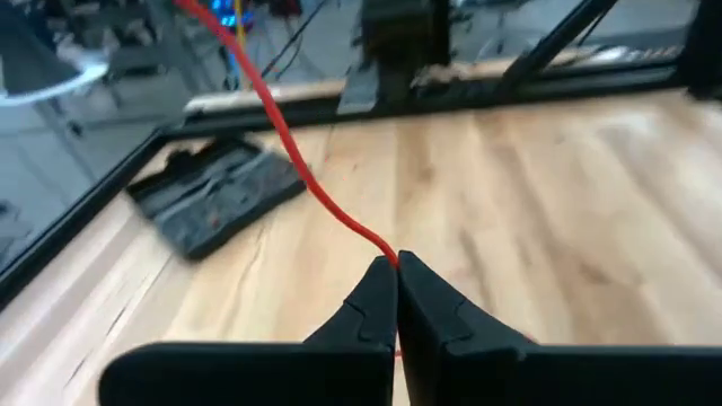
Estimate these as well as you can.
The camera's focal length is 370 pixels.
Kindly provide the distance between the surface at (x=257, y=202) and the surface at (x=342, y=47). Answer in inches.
127.2
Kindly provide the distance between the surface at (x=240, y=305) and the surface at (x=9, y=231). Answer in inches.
89.8
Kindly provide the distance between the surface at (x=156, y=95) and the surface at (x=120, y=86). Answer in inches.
27.1
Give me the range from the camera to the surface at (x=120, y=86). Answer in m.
3.510
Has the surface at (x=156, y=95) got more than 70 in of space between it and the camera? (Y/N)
Y
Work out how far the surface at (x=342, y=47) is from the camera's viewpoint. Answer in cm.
327.6
